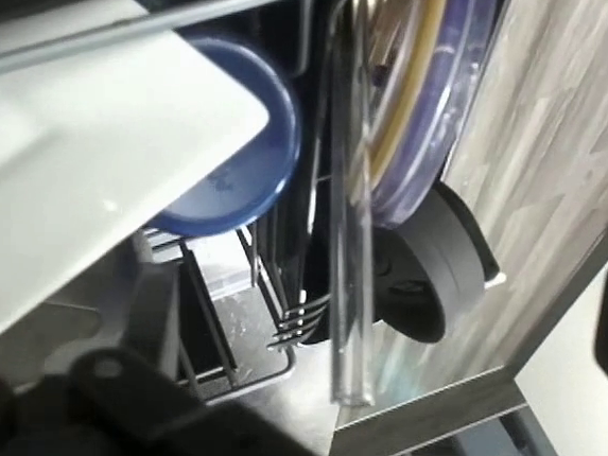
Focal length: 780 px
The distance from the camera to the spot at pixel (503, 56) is 2.43m.
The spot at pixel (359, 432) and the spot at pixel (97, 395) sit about 5.57m from each other.
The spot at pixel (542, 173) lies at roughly 3.31m from the camera.
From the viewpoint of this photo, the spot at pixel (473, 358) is 5.48m away.
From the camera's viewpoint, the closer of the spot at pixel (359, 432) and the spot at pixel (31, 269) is the spot at pixel (31, 269).
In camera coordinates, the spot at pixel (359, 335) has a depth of 0.20m.
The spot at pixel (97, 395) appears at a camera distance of 0.11m.
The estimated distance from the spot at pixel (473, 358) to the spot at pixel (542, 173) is 2.45m.
